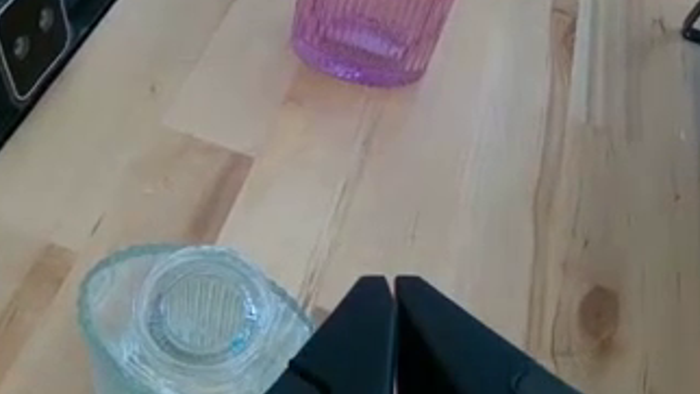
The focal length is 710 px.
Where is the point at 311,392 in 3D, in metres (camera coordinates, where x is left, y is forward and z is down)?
(0.004, 0.068, 0.019)

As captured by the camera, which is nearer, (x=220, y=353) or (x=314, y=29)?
(x=220, y=353)

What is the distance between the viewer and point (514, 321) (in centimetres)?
28.2

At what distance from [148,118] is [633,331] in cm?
22.1

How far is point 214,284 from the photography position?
7.10 inches

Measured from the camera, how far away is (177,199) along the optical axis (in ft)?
0.929

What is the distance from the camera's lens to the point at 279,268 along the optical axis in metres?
0.274

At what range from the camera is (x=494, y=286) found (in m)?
0.290

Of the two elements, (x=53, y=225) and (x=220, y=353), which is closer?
(x=220, y=353)

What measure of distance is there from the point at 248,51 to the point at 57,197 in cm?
11.8

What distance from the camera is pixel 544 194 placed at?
32.4 centimetres

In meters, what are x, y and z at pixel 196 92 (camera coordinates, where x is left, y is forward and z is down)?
(0.070, 0.319, -0.048)

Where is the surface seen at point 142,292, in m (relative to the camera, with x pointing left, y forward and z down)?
(0.052, 0.174, 0.024)

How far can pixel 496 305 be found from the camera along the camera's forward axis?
0.285 meters

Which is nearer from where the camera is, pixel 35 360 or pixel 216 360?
pixel 216 360

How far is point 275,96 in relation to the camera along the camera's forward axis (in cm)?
32.6

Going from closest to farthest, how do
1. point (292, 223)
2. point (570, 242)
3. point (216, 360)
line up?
point (216, 360) < point (292, 223) < point (570, 242)

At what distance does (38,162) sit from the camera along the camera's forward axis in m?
0.280

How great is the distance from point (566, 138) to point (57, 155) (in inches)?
9.23

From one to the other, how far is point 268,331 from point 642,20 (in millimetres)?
336

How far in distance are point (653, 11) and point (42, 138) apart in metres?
0.350

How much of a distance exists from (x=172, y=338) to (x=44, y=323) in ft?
0.317

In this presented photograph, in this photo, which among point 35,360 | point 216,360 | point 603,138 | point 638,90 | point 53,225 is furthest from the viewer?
point 638,90
